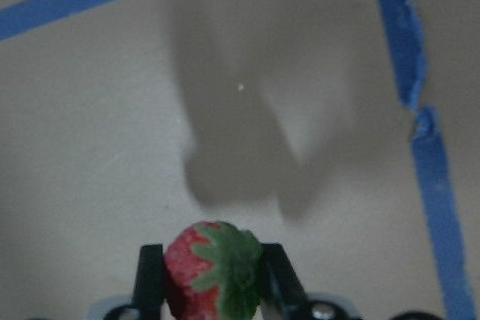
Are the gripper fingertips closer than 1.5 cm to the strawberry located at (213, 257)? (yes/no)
No

